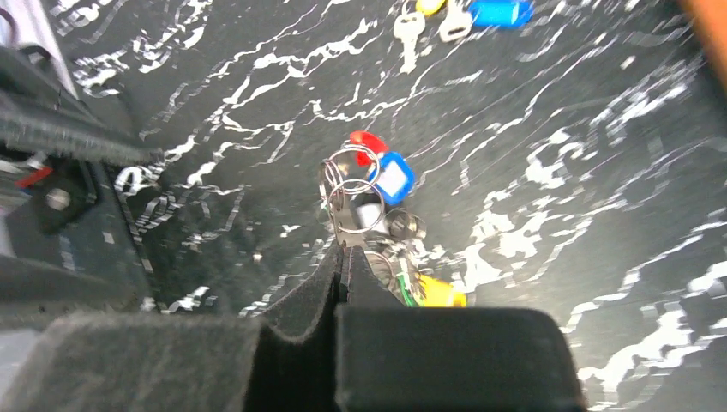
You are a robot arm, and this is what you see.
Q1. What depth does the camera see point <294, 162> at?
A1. 31 cm

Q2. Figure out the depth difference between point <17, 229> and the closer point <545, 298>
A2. 12 cm

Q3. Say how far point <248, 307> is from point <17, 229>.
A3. 27 cm

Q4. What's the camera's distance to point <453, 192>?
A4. 28 cm

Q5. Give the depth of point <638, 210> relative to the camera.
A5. 25 cm

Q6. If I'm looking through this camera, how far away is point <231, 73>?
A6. 35 cm

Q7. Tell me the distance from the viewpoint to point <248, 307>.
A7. 30 cm

